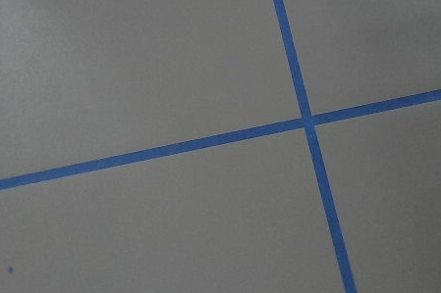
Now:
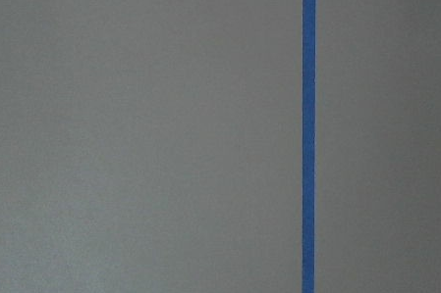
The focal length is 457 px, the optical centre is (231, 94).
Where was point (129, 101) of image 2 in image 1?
[181, 275]
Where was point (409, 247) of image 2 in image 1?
out of view
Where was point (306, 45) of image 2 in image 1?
[324, 196]
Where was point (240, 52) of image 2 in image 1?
[270, 212]
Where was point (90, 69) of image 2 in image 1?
[145, 251]
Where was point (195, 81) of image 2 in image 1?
[237, 245]
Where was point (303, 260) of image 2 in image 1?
out of view
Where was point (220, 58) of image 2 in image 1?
[254, 220]
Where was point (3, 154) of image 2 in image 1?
out of view
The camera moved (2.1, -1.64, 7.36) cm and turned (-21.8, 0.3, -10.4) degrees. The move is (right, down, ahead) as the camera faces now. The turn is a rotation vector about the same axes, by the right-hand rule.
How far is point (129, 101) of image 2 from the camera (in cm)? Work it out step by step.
In image 1: (181, 275)
Lens distortion: small
Without the rotation = (181, 275) rotated by (21.8, -0.3, 10.4) degrees = (167, 82)
Disparity in x = 167 - 129 = 38 px
Pixels from centre = 167 - 231 = -64 px
Depth = (focal length * move right - pixels from centre * move ahead) / disparity = (457 * 2.1 - (-64) * 7.36) / 38 = (959.7 - (-471.04)) / 38 = 1430.74 / 38 = 37.7 cm
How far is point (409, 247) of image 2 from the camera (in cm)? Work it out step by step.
In image 1: out of view, so can't triangulate
Estimated depth ~ 36.7 cm
